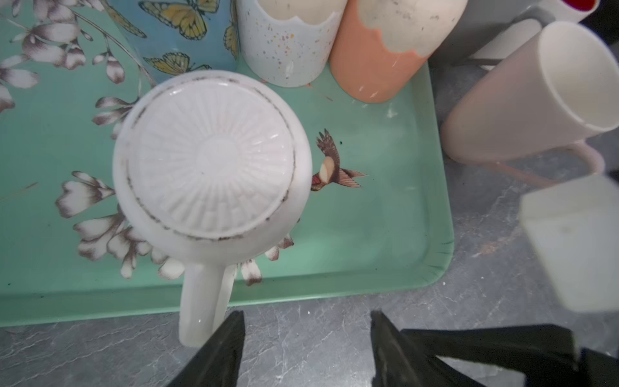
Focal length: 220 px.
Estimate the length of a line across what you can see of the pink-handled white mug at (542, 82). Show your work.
Physical size ≈ 15.5 cm
Edges: (515, 176), (561, 21)
Size in pixels = √((561 − 515)² + (176 − 21)²) = 162 px
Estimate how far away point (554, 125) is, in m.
0.15
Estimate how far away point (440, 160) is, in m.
0.22
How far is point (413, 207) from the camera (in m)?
0.22
